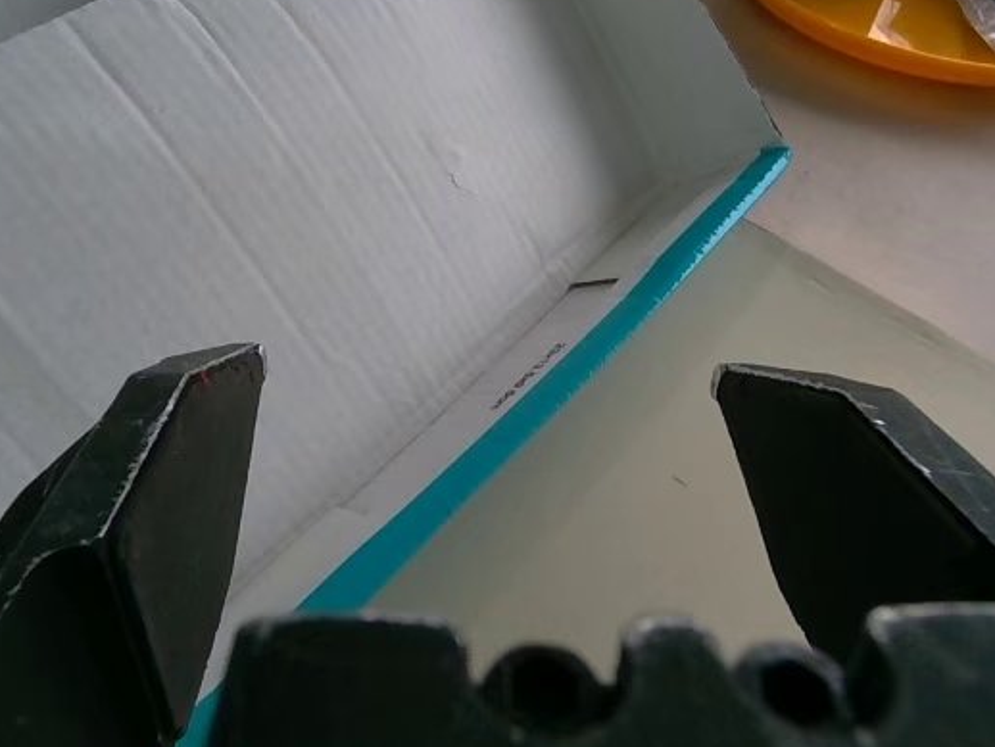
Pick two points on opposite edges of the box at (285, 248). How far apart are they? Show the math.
Actual size ≈ 14.3 cm
Edges: (55, 19), (501, 464)
Size in the image = √((501 - 55)² + (464 - 19)²) = 630 px
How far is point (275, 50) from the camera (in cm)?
19.7
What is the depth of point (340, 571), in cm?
15.7
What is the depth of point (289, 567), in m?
0.17
